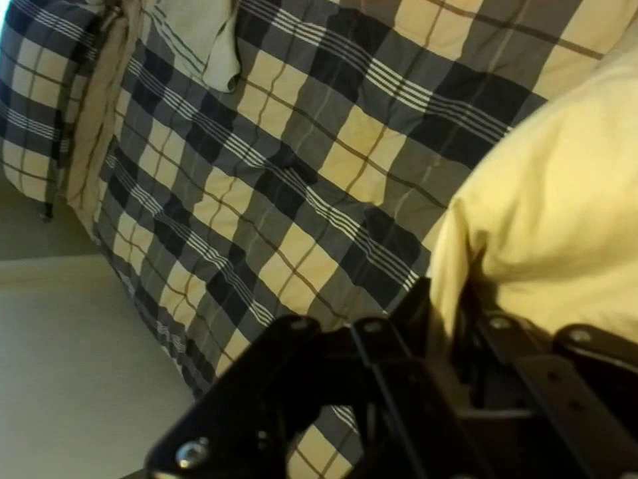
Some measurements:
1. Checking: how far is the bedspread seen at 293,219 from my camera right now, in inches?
42 in
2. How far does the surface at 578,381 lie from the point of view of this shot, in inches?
4 in
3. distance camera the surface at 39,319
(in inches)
63 in
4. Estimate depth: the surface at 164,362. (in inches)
63 in
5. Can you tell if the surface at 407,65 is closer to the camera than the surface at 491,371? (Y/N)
N
